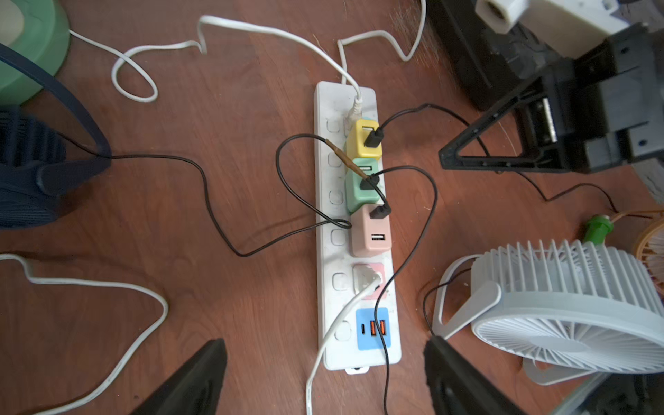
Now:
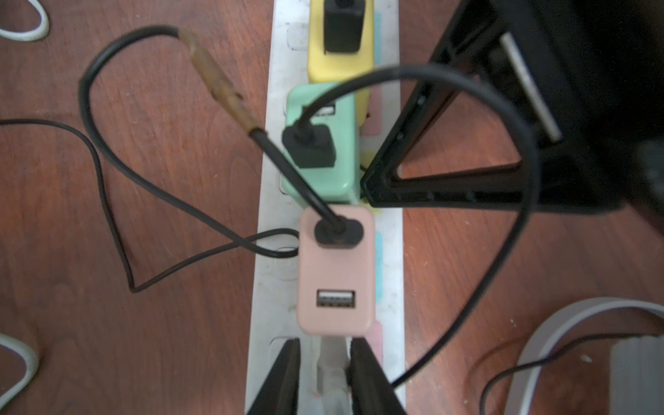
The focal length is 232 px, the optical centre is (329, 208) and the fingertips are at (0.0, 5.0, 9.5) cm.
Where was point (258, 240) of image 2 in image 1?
[319, 225]
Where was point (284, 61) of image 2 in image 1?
[323, 136]
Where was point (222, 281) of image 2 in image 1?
[287, 253]
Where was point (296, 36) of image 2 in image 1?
[332, 126]
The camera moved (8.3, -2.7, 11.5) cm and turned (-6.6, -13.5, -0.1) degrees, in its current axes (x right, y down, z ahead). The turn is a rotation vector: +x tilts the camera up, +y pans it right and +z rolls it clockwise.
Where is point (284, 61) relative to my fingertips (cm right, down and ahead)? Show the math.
Same point in image 1: (323, 136)
Lens distortion: small
Corrected for the turn = (323, 136) rotated by (6.6, 13.5, 0.1) degrees = (380, 103)
Parallax in x = 380 - 284 = 96 px
Pixels from centre = 380 - 329 = 51 px
Depth = (focal length * move right - pixels from centre * move ahead) / parallax = (232 * 8.3 - 51 * 11.5) / 96 = (1925.6 - 586.5) / 96 = 1339.1 / 96 = 13.9 cm
Right of the camera: about -2.7 cm
Down from the camera: about -8.2 cm
From the fingertips = (right, down, depth) - fingertips = (-2.7, -8.2, 13.9) - (0.0, 5.0, 9.5) = (-2.7, -13.2, 4.4) cm
Between the fingers? no
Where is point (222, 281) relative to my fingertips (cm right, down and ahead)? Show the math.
Same point in image 1: (287, 253)
Lens distortion: small
Corrected for the turn = (287, 253) rotated by (6.6, 13.5, 0.1) degrees = (342, 225)
Parallax in x = 342 - 222 = 120 px
Pixels from centre = 342 - 329 = 13 px
Depth = (focal length * move right - pixels from centre * move ahead) / parallax = (232 * 8.3 - 13 * 11.5) / 120 = (1925.6 - 149.5) / 120 = 1776.1 / 120 = 14.8 cm
Right of the camera: about -6.8 cm
Down from the camera: about 4.4 cm
From the fingertips = (right, down, depth) - fingertips = (-6.8, 4.4, 14.8) - (0.0, 5.0, 9.5) = (-6.8, -0.6, 5.3) cm
Between the fingers? no
